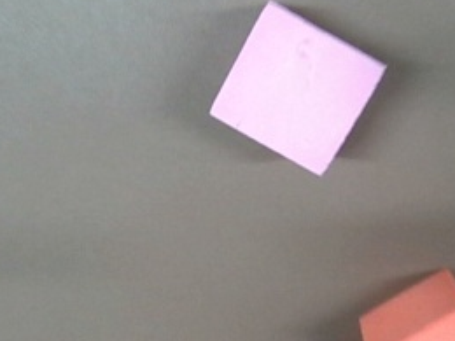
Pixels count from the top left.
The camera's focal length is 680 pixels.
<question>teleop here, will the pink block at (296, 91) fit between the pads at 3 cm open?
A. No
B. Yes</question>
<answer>A</answer>
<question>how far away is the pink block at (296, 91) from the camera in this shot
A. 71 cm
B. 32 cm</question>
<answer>B</answer>
